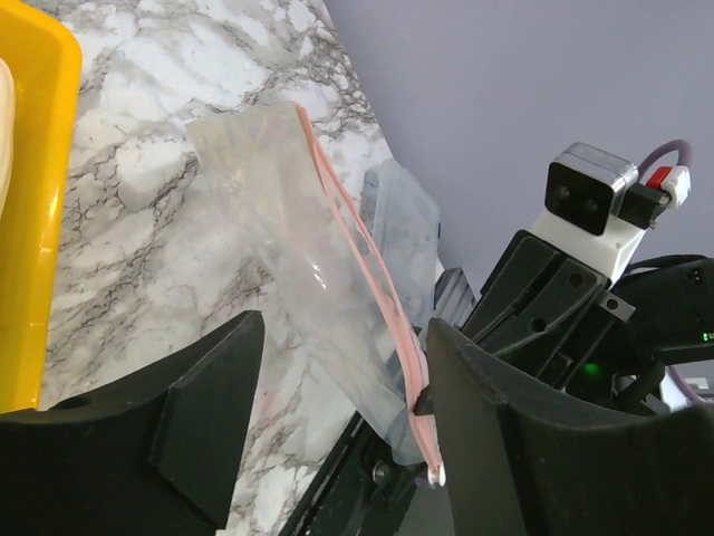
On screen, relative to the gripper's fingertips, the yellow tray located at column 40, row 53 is higher.
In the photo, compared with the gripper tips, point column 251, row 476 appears lower.
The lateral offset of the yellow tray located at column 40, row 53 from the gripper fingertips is 18.9 centimetres left.
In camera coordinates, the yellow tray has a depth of 26.5 centimetres.
